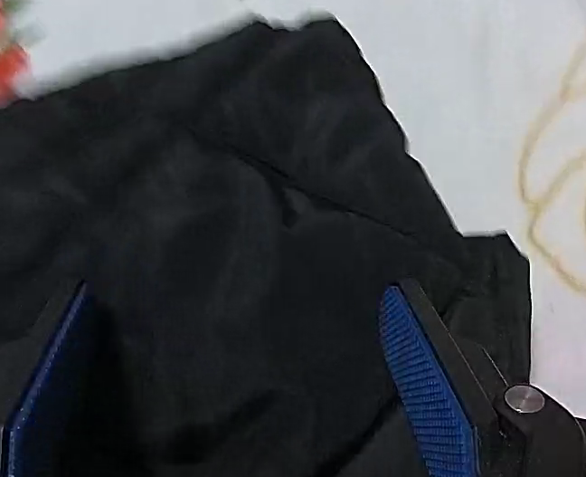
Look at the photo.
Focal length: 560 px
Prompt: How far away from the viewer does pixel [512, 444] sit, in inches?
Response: about 3 inches

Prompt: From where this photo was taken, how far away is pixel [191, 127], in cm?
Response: about 15 centimetres

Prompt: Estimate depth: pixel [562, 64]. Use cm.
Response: about 26 centimetres

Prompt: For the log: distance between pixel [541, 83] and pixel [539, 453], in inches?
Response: about 9 inches

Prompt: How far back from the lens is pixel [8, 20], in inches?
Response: about 15 inches

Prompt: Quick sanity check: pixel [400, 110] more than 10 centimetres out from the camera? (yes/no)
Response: yes

